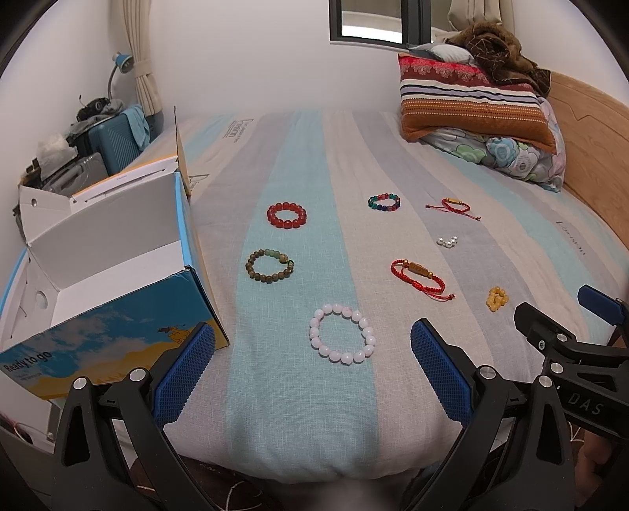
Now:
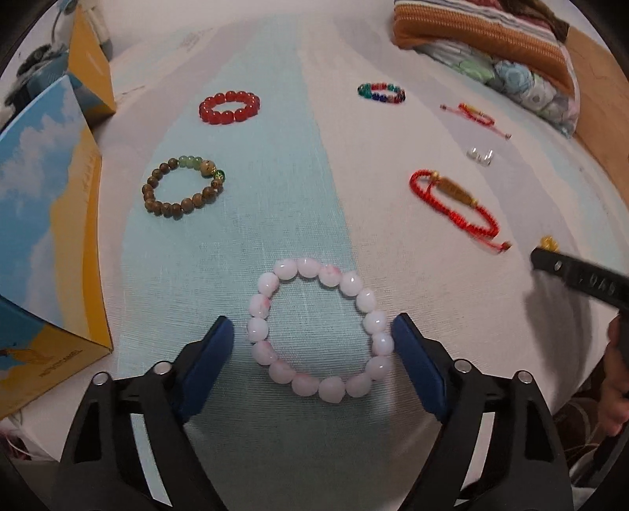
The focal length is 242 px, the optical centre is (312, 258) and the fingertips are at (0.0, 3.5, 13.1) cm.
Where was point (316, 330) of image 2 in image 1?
[340, 335]
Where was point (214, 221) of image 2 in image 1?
[290, 286]
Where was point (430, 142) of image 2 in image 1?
[410, 239]
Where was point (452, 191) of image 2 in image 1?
[416, 269]
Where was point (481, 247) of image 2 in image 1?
[432, 298]
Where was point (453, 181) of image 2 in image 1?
[417, 264]
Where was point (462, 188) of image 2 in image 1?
[422, 267]
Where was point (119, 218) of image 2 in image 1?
[229, 278]
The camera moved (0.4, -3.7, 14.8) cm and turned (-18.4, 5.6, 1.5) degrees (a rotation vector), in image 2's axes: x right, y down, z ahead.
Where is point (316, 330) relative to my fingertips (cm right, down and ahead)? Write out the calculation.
In image 1: (340, 335)
Lens distortion: small
With the camera's turn undone = (340, 335) rotated by (18.4, -5.6, -1.5) degrees = (316, 254)
Shift in y = 254 - 330 = -76 px
Pixels from centre = 254 - 258 = -4 px
Depth = (focal length * move down - pixels from centre * move ahead) / shift = (242 * (-3.7) - (-4) * 14.8) / (-76) = (-895.4 - (-59.2)) / (-76) = -836.2 / (-76) = 11.0 cm
Right of the camera = (x - centre x) * depth / focal length = (316 - 312) * 11.0 / 242 = 0.2 cm
Down from the camera = (y - centre y) * depth / focal length = (330 - 258) * 11.0 / 242 = 3.3 cm
Offset = (right, down, depth) - fingertips = (0.2, 3.3, 11.0) - (0.0, 3.5, 13.1) = (0.2, -0.2, -2.1) cm
Between the fingers? yes
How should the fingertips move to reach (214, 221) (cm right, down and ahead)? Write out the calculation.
In image 1: (290, 286)
Lens distortion: too large to triangulate
Depth by eye: about 13.7 cm
Right of the camera: about -5.9 cm
Down from the camera: about -2.3 cm
Offset = (right, down, depth) - fingertips = (-5.9, -2.3, 13.7) - (0.0, 3.5, 13.1) = (-5.9, -5.8, 0.6) cm
Between the fingers? no
